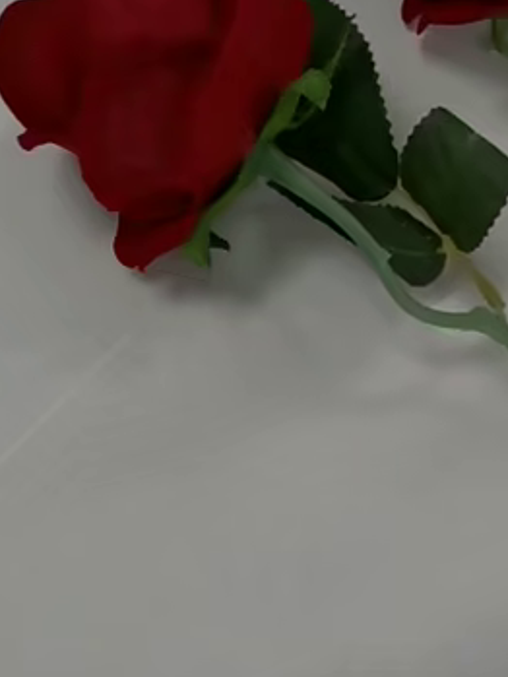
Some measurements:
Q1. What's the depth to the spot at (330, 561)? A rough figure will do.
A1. 22 cm

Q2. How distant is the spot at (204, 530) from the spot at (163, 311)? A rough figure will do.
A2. 7 cm

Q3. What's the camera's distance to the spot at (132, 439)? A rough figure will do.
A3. 22 cm

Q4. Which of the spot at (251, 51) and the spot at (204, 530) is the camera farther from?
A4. the spot at (204, 530)

